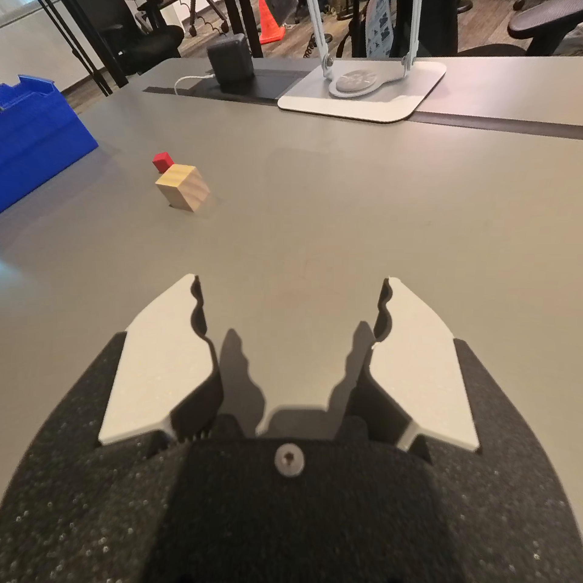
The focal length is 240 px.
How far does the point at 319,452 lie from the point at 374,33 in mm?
1929

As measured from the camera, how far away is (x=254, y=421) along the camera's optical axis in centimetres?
17.7

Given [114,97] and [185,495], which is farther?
[114,97]

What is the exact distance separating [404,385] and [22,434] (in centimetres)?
31.2

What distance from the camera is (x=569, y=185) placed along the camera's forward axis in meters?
0.221

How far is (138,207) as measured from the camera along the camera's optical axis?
1.150ft

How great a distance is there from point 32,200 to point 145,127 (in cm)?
24.2

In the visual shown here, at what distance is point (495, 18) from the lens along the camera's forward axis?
6.518 feet

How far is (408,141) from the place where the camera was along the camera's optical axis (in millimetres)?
300

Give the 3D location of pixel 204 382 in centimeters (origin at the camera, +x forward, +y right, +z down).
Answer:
(6.8, -2.4, 2.5)

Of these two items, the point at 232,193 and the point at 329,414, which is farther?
the point at 232,193

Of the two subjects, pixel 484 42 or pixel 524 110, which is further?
pixel 484 42

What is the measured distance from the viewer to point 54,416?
0.195ft

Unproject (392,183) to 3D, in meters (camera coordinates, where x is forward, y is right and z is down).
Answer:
(0.269, 0.111, -0.119)

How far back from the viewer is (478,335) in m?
0.175

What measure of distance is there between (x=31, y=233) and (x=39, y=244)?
4.3cm

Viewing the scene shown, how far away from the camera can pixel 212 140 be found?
16.00 inches

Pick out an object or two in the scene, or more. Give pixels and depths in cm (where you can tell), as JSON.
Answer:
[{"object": "small red cube", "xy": [162, 161]}, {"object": "pale wooden cube", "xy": [183, 188], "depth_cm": 29.3}, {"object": "grey table", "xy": [347, 205], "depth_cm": 26.7}, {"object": "blue bin", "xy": [34, 132], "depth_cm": 41.3}, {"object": "white mat", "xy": [376, 108], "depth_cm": 34.3}, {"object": "black box", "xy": [230, 63], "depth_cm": 48.1}]
